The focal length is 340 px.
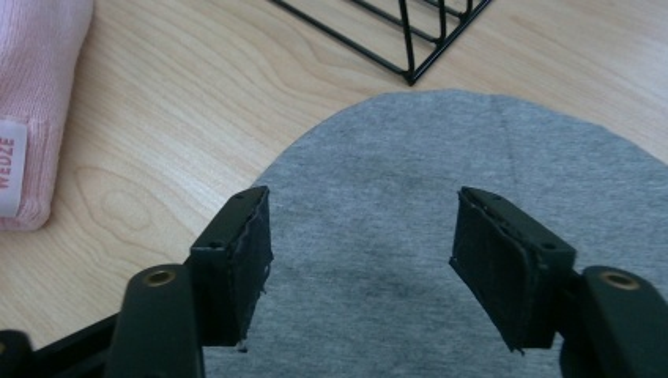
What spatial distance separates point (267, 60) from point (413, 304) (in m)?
0.142

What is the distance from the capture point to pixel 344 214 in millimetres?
143

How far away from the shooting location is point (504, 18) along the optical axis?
212 mm

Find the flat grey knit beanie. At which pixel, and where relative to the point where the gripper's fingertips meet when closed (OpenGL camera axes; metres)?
[473, 158], offset (0.055, 0.021, -0.045)

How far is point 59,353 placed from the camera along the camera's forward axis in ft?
0.203

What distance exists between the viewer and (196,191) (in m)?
0.147

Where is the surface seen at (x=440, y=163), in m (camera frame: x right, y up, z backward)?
(0.048, 0.012, -0.155)

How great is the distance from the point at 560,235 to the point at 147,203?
6.84 inches

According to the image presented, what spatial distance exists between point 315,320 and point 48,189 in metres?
0.126

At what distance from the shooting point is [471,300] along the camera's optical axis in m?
0.130

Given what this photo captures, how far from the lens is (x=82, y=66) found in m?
0.176

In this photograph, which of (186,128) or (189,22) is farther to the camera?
(189,22)

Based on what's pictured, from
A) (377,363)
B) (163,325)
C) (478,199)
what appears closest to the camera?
(163,325)

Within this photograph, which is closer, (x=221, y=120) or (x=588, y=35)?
(x=221, y=120)

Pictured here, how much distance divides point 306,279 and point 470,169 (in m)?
0.088

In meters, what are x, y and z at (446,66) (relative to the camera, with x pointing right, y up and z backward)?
(0.063, 0.068, -0.190)

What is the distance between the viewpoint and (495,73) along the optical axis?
0.622 ft

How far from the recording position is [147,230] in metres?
0.138
